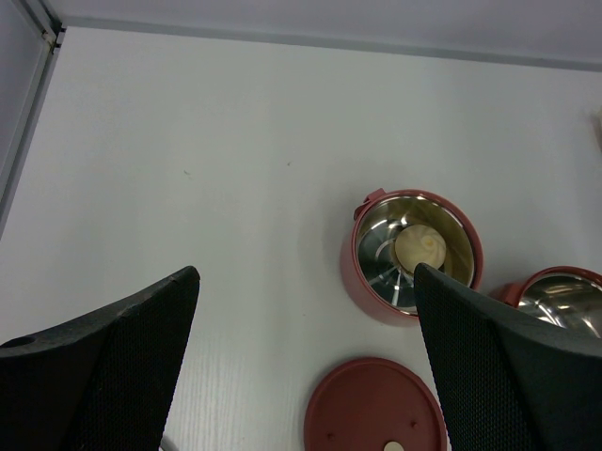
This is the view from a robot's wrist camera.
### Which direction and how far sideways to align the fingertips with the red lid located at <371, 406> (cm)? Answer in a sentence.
Taken left-right from the claw, the red lid located at <371, 406> is located 6.9 centimeters right.

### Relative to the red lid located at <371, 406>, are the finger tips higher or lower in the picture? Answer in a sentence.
In the picture, the finger tips appear higher than the red lid located at <371, 406>.

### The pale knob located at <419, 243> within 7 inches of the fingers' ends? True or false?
false

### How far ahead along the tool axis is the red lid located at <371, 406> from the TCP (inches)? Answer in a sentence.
In the gripper's forward direction, the gap from the tips to the red lid located at <371, 406> measures 0.7 inches.

